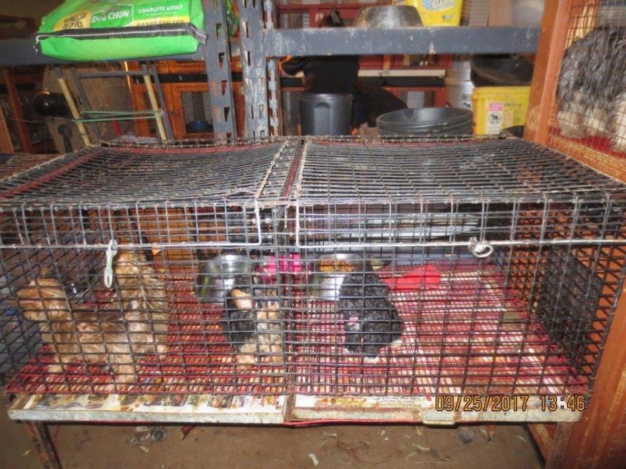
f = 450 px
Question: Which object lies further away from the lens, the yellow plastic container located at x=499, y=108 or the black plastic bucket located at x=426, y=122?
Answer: yellow plastic container

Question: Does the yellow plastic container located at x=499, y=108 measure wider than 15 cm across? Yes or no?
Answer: yes

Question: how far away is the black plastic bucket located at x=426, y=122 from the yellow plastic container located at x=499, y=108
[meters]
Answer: 0.537

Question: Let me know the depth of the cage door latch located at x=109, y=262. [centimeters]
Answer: 96.2

